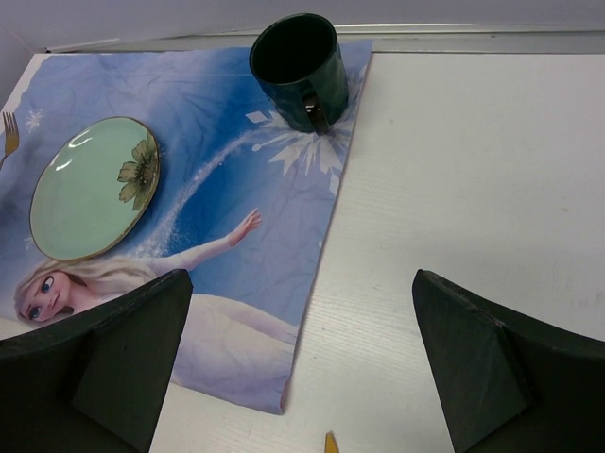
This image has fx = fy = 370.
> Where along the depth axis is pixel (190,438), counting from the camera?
335mm
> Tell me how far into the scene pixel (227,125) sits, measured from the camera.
454mm
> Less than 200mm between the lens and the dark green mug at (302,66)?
No
